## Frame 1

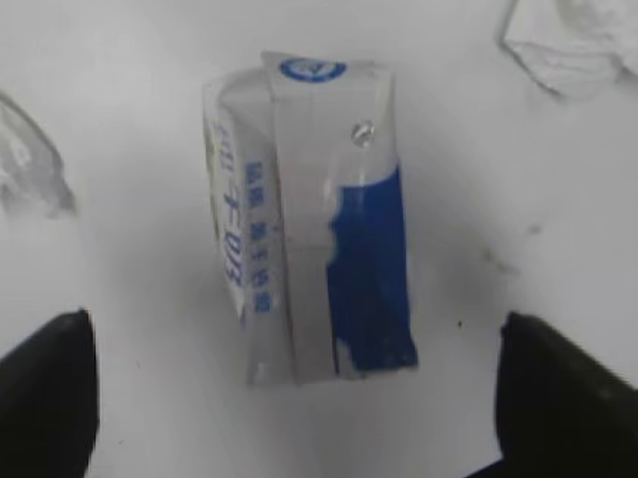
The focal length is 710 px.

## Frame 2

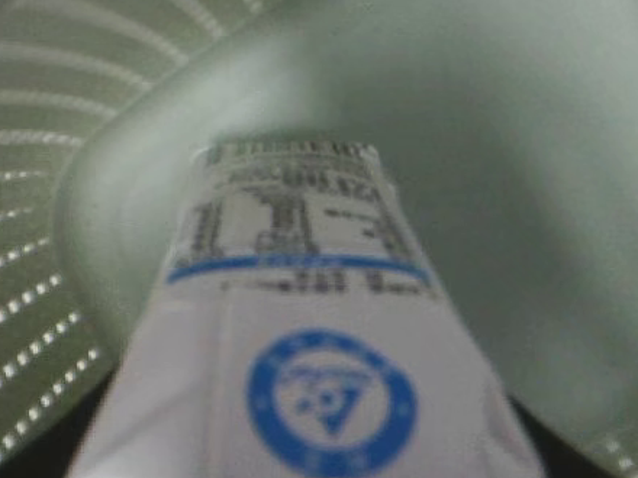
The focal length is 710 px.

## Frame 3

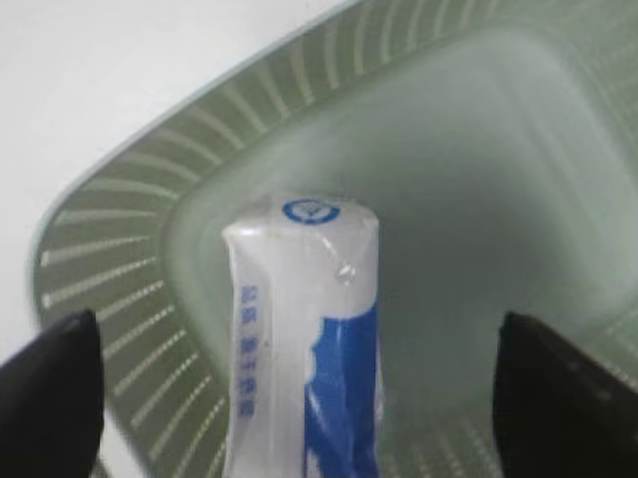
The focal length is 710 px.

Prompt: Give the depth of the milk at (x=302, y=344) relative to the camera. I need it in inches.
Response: 6.8

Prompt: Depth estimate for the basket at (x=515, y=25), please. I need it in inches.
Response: 10.4

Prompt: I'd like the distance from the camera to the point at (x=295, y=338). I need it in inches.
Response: 6.8

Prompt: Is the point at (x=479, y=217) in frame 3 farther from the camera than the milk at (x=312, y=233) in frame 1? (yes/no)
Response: Yes

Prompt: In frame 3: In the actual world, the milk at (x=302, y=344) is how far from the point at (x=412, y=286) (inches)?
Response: 4.5

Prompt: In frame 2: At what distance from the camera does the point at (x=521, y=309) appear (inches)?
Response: 7.2

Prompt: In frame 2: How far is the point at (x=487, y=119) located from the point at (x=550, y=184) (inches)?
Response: 0.9

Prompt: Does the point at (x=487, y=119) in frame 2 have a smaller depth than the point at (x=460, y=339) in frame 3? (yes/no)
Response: Yes

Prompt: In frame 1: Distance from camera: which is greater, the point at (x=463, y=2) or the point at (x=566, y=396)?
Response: point at (x=463, y=2)

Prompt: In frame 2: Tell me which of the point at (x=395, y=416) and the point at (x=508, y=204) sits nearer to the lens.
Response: point at (x=395, y=416)

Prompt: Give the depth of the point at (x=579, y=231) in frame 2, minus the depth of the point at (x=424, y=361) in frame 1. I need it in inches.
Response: -3.8

